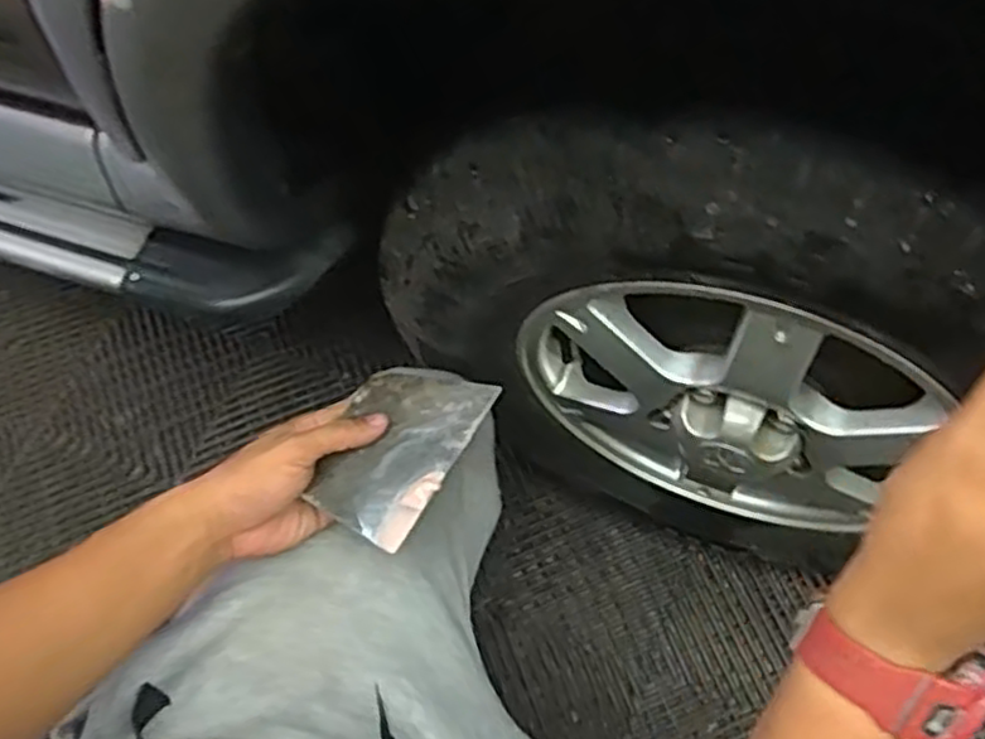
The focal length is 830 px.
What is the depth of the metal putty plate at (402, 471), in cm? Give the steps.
Edge pixels: (446, 371), (343, 525)
Actual size ~ 13.1 cm
Size in the image = sqrt((446 - 343)**2 + (525 - 371)**2) = 185 px
Depth = focal length * actual size / size in the image = 830 * 13.1 / 185 = 58.8 cm
